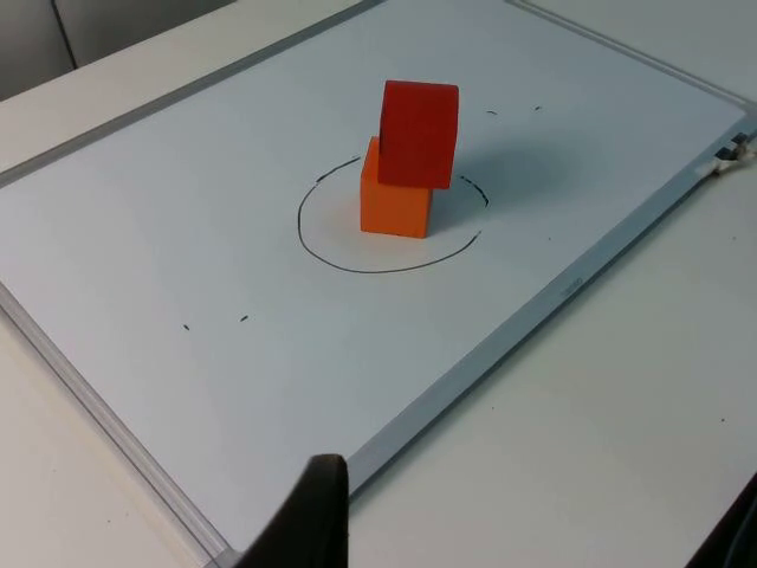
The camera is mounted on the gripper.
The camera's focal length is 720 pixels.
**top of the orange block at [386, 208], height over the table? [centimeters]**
5.9 cm

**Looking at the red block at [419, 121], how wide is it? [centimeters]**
4.9 cm

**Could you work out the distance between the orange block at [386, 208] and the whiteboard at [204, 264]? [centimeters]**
13.5 cm

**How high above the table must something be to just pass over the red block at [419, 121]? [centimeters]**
11.0 cm

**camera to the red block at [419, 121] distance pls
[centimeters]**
46.7 cm

